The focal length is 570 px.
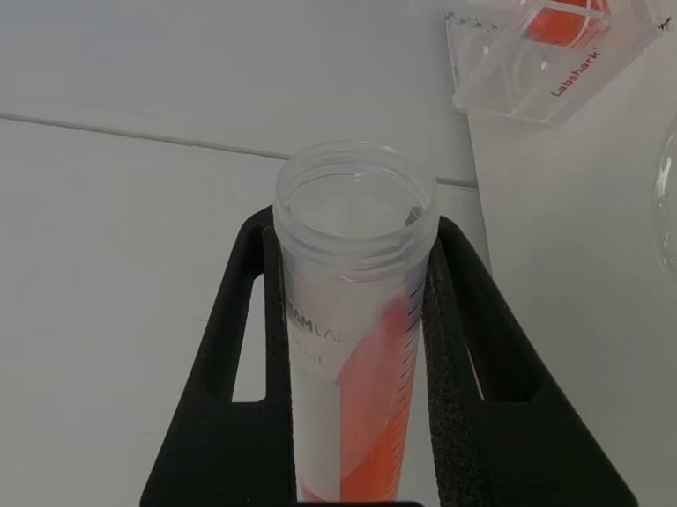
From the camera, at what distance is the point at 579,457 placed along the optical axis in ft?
0.235

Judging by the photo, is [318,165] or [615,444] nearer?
[318,165]

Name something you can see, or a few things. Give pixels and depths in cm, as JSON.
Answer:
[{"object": "tube", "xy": [353, 333], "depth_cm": 12.0}]

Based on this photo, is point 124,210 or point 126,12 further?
point 126,12

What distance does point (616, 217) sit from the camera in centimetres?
32.8

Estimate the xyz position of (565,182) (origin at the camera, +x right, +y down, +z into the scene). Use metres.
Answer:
(0.143, -0.045, 0.369)

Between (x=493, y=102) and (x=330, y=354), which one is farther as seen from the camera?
(x=493, y=102)

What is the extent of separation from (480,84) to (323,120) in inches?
5.83

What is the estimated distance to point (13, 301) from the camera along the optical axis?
12.52 inches

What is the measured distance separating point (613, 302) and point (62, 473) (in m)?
0.312

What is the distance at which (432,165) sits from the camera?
46.7 cm

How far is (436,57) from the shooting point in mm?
516

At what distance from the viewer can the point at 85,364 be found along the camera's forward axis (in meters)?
0.316

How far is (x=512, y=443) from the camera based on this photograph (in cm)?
7.3

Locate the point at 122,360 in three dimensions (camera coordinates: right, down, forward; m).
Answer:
(-0.127, 0.063, 0.325)

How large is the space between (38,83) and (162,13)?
0.372 feet

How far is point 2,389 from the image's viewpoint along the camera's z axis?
297 mm

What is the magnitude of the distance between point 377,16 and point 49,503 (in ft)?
1.476
